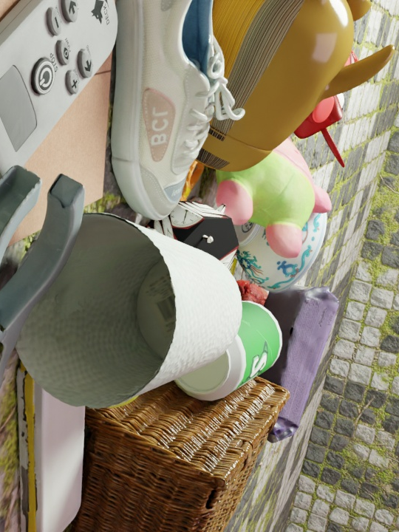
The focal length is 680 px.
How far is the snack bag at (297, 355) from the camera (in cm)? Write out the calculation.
Edge pixels: (291, 287), (283, 440)
Real size: about 19.6 cm
Size in the image = sqrt((291 - 283)^2 + (440 - 287)^2) = 153 px
Distance = focal length * real size / size in the image = 680 * 19.6 / 153 = 87.1 cm
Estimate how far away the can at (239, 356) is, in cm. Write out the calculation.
Edge pixels: (271, 312), (197, 399)
Real size: about 12.4 cm
Size in the image = sqrt((271 - 197)^2 + (399 - 312)^2) = 114 px
Distance = focal length * real size / size in the image = 680 * 12.4 / 114 = 74.0 cm
